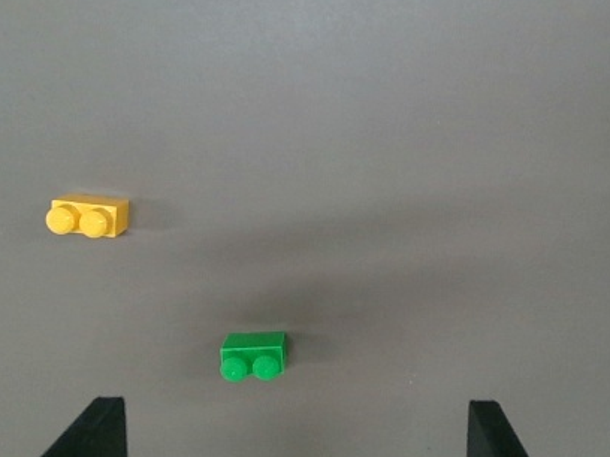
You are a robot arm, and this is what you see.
Would the yellow brick near column 90, row 215 have to move rightward in the image to sit directly above or below the green brick near column 254, row 356?
A. no
B. yes
B. yes

To reach the green brick near column 254, row 356 starting at the yellow brick near column 90, row 215, which would be the wrong way to move in the image, right or left?
A. right
B. left
B. left

Scanning the photo bottom row first and moving up, which gets encountered earlier, the green brick near column 254, row 356 or the yellow brick near column 90, row 215?
A. the green brick
B. the yellow brick
A. the green brick

